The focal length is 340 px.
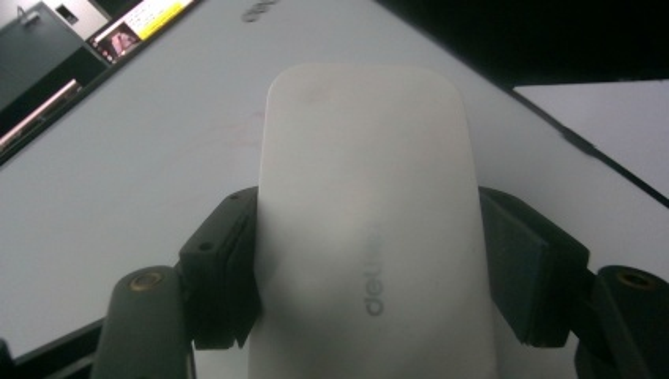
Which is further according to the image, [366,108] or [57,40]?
[57,40]

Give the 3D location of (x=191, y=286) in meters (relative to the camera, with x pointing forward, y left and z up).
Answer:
(0.070, 0.029, -0.020)

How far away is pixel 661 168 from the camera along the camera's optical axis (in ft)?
0.761

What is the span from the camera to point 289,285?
3.37 inches

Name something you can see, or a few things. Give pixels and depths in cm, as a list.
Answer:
- white eraser (371, 229): 8.9 cm

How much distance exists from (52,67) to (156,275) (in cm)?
165.2

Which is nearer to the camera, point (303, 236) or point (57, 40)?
point (303, 236)

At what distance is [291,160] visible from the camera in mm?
95

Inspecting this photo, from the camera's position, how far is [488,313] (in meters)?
0.086

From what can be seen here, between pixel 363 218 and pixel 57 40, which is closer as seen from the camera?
pixel 363 218

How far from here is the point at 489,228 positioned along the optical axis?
8.9cm

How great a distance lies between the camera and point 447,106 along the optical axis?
103 millimetres

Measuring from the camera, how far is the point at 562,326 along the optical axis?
71 mm

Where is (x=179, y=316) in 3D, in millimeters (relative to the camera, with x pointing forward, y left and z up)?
(57, 26, -21)

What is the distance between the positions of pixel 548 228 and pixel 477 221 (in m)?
0.019

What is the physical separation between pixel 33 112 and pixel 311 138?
1.636m

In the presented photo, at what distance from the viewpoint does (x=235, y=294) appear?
0.074 m

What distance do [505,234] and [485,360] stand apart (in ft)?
0.103
